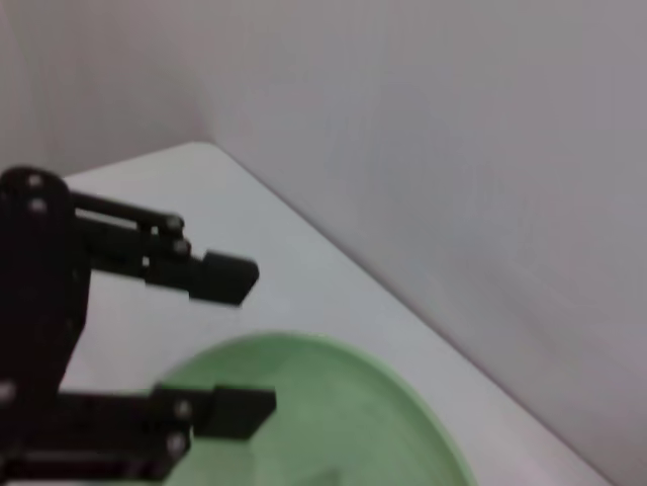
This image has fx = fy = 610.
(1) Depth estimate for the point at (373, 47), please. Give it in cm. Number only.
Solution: 45.3
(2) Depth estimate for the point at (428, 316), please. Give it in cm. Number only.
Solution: 53.8
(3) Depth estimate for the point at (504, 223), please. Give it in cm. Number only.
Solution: 42.7
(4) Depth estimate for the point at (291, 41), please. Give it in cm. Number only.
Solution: 52.3
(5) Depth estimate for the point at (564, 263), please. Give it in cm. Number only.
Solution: 40.4
